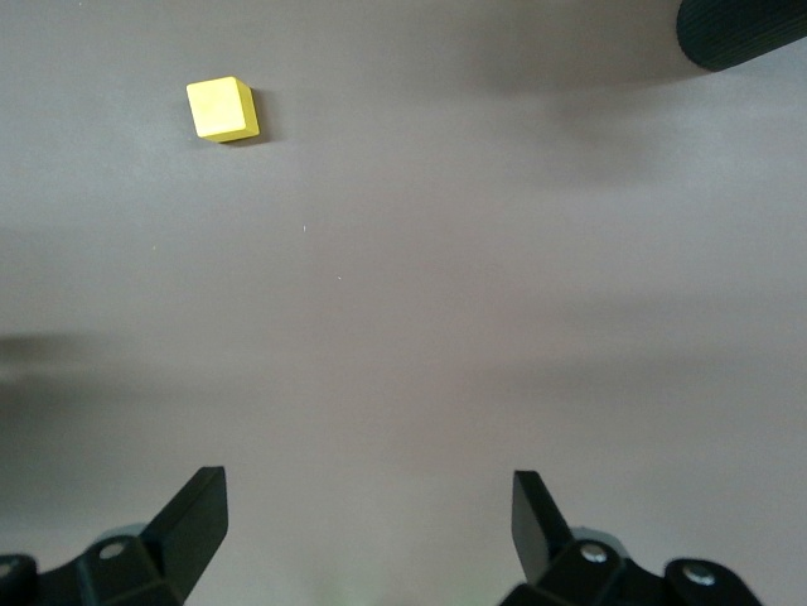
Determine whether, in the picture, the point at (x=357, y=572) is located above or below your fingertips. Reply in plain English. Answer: The point at (x=357, y=572) appears below the fingertips in the picture.
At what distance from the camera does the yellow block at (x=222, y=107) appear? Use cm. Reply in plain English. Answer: Somewhere near 46.9 cm.
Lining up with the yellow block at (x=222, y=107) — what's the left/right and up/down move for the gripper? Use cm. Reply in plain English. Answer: Move 16.4 cm to the left and 21.3 cm up.
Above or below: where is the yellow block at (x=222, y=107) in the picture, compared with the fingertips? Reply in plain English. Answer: The yellow block at (x=222, y=107) appears above the fingertips in the picture.
